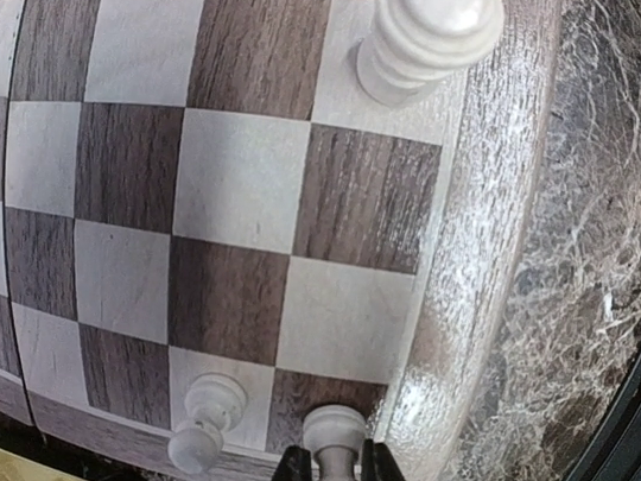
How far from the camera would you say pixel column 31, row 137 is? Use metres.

~0.091 m

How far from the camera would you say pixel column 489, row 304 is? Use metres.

~0.095 m

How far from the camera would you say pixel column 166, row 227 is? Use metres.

~0.094 m

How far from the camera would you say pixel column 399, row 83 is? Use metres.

~0.071 m

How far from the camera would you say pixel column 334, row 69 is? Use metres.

~0.084 m

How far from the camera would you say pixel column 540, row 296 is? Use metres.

~0.118 m

